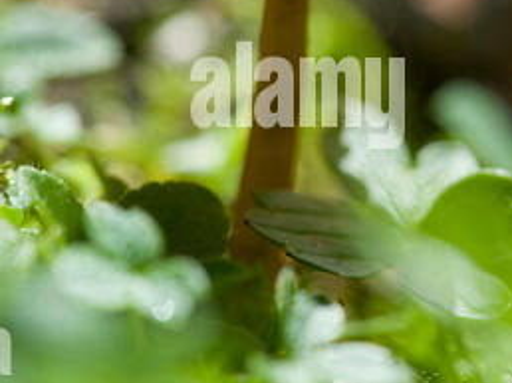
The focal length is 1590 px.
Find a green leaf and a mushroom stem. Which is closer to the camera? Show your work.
Green leaf: pixel (380, 255), depth ≈ 13.7 cm
Mushroom stem: pixel (278, 137), depth ≈ 16.1 cm
Comparison: 13.7 < 16.1
Answer: green leaf
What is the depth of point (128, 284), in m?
0.116
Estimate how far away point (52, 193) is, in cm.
13.0
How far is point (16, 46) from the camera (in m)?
0.177
